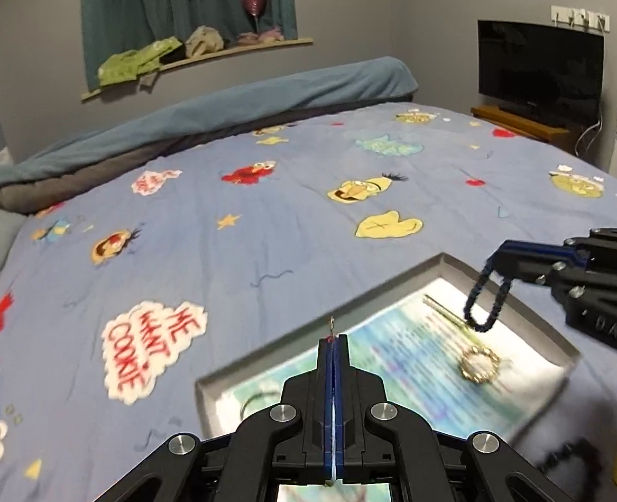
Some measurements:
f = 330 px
For the black television at pixel (540, 63) and the spot at pixel (394, 311), how much farther from the camera is the first? 27.4 inches
For the spot at pixel (254, 129) and the spot at pixel (291, 192), how much farther from the camera is the first? 17.6 inches
For the spot at pixel (563, 155) and the spot at pixel (236, 416), how much farther from the camera is the first? 14.1 inches
For the spot at pixel (287, 66) and the spot at pixel (462, 434), how much farther from the camera is the first? 72.5 inches
So how far is the spot at pixel (462, 434) from the black television at pixel (540, 63)? 63.0 inches
I want to know how far the spot at pixel (563, 155) is from the spot at pixel (291, 192). 27.4 inches
How much distance lies between the spot at pixel (394, 311) and the spot at pixel (236, 416), point to point? 7.5 inches
